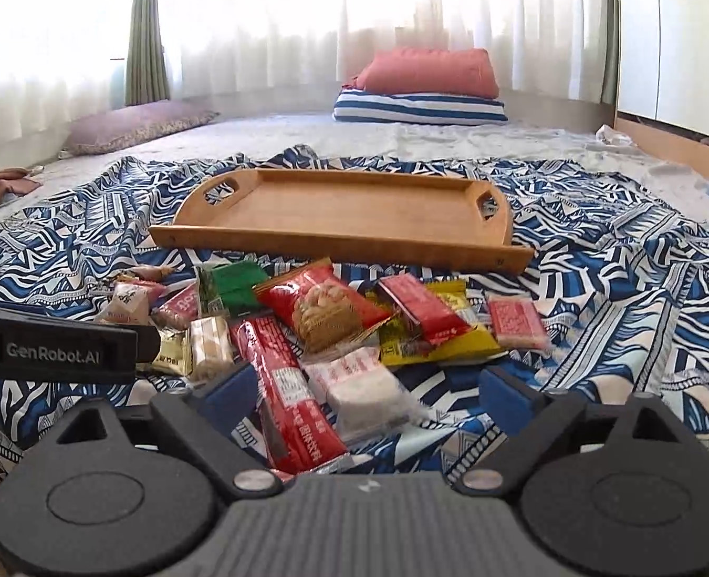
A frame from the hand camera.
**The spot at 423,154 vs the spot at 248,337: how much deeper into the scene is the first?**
22.6 in.

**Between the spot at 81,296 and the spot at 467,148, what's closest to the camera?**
The spot at 81,296.

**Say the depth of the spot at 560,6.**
49.6 in.

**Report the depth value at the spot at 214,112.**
64.1 in.

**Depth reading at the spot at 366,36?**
59.1 in.

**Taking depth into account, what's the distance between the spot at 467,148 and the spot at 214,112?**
51.0 in.

